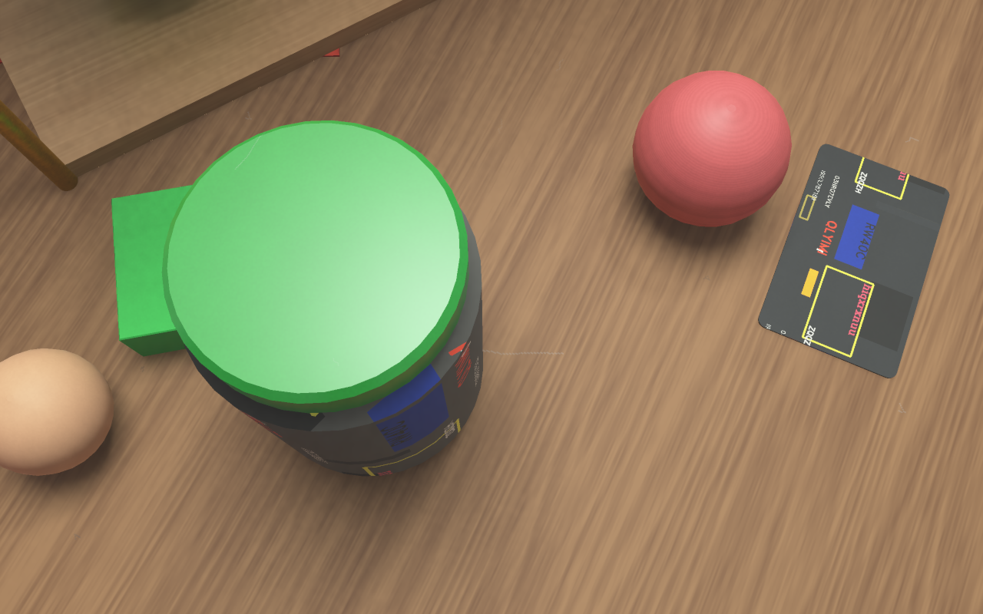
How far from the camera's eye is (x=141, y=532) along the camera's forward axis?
0.289 m

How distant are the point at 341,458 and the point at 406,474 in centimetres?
5.1

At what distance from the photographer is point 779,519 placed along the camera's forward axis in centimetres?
29.2

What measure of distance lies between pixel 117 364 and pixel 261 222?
142 millimetres

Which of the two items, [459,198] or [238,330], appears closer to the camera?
[238,330]

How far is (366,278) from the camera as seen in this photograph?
197mm

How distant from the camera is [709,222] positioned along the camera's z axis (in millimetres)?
301

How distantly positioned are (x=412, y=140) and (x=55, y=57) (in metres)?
0.150

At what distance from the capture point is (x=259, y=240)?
200mm

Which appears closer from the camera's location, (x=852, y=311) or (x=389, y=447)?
(x=389, y=447)

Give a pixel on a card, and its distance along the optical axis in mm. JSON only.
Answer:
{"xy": [855, 260], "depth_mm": 323}

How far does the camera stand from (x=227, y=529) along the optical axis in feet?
0.951

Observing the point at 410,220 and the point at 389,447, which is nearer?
the point at 410,220

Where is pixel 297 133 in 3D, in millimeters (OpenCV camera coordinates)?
(-49, -44, 209)

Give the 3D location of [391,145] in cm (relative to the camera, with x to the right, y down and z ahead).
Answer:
(-2.5, -4.1, 20.8)

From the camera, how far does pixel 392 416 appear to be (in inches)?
8.20

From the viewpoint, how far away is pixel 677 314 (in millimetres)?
316
